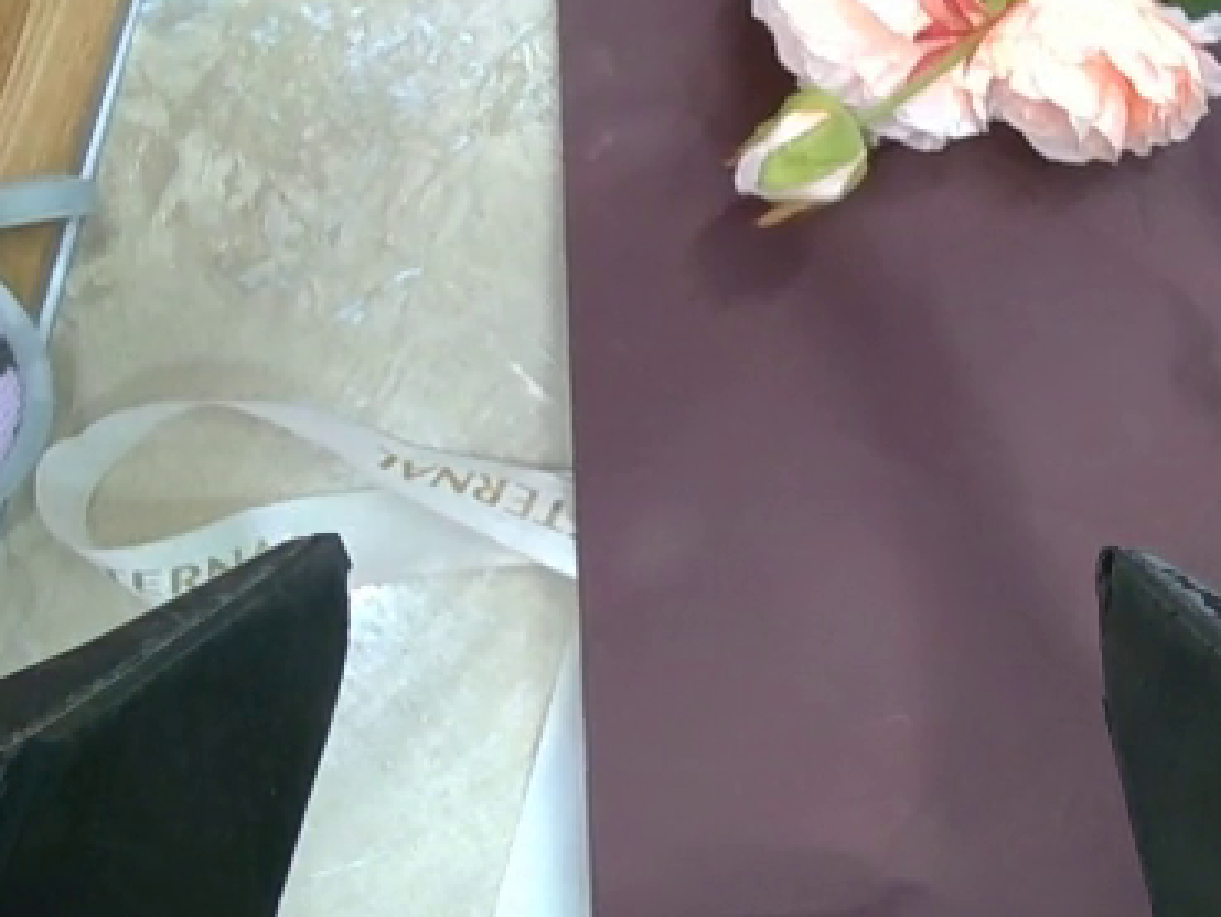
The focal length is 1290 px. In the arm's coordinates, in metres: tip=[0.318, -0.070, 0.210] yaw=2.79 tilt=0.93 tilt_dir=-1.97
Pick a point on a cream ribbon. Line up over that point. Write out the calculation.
Cream ribbon: at (441, 511)
Where the gripper would land: (700, 513)
Error right in the image ~ -0.066 m
Error up in the image ~ 0.000 m
Image right, in the arm's axes = (cos(yaw), sin(yaw)) = (cos(2.79), sin(2.79)) = (-0.939, 0.344)
Image up, in the arm's axes = (-sin(yaw), cos(yaw)) = (-0.344, -0.939)
Move = error right * image right + error up * image up = -0.066 * (-0.939, 0.344) + 0.000 * (-0.344, -0.939) = (0.062, -0.023) m
Target = tip + move = (0.318, -0.070) + (0.062, -0.023) = (0.380, -0.093) m
Length of the move = sqrt(0.062**2 + (-0.023)**2) = 0.066 m
Already lined up (within 0.02 m)? 0.066 >= 0.02, so no
